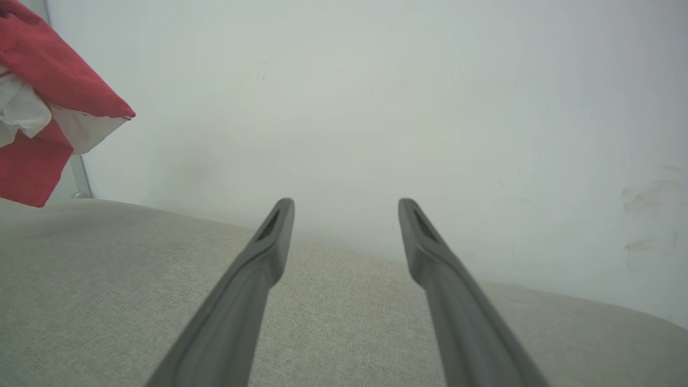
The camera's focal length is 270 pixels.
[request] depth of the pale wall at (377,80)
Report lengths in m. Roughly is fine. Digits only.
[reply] 0.48
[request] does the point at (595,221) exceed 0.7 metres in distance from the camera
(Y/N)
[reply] N
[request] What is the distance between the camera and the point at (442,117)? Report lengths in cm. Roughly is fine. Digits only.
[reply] 47
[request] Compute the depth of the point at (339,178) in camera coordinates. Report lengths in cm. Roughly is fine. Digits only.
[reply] 56
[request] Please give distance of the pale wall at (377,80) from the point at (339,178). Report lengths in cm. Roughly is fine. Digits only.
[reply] 20
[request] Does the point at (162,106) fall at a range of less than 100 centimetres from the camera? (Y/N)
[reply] Y
